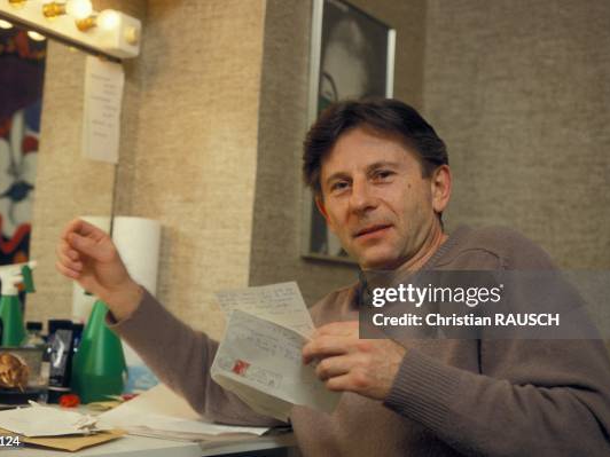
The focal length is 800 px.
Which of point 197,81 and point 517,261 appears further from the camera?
point 197,81

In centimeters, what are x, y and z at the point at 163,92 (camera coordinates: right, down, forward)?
(-34, -32, 189)

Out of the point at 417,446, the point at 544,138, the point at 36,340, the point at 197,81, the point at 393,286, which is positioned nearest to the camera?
the point at 417,446

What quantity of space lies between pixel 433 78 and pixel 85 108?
1109 mm

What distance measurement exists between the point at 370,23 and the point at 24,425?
4.77ft

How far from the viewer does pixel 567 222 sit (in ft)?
7.24

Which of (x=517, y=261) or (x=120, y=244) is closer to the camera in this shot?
(x=517, y=261)

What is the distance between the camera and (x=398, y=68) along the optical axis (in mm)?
2318

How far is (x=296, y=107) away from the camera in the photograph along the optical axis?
188cm

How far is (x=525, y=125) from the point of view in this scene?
229cm

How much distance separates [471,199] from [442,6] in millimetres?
611

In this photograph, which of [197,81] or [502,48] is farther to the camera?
[502,48]

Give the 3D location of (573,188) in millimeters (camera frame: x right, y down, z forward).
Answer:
(740, -111, 2204)

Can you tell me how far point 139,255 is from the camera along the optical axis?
1768mm

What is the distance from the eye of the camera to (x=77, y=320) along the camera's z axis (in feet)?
5.75

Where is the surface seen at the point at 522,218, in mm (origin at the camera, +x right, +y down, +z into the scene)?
(619, -29, 2279)

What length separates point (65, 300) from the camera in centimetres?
177

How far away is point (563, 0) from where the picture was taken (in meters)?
2.28

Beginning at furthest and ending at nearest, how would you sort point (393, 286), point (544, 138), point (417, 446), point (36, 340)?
point (544, 138) → point (36, 340) → point (393, 286) → point (417, 446)

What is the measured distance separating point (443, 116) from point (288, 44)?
723mm

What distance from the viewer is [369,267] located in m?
1.27

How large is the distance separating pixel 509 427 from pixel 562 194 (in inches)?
56.2

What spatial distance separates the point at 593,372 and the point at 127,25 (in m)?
1.30
